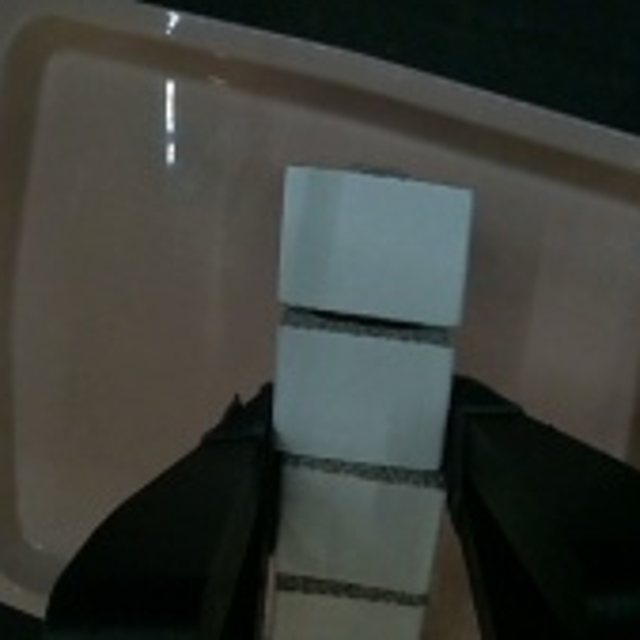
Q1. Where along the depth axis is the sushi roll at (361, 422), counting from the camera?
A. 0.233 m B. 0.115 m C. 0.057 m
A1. B

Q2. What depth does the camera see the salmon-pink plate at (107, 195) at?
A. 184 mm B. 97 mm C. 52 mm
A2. A

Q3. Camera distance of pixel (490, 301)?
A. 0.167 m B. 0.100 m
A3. A

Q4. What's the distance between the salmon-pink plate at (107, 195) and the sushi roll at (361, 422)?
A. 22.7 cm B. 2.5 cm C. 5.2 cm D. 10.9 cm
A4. D

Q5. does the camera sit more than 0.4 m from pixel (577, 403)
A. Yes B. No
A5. B

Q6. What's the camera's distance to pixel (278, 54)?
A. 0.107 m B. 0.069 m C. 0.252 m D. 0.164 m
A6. D

